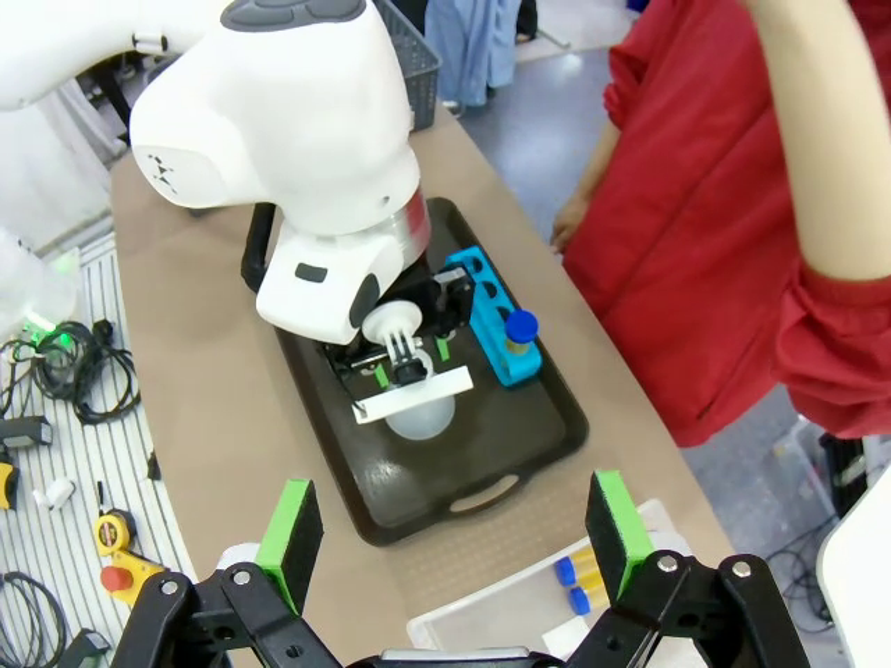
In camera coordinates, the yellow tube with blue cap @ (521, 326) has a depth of 20.1 inches.
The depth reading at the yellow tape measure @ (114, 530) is 24.0 inches.
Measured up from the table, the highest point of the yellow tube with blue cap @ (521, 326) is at 4.7 inches.
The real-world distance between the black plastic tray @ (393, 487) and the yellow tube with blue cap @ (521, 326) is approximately 9.1 inches.
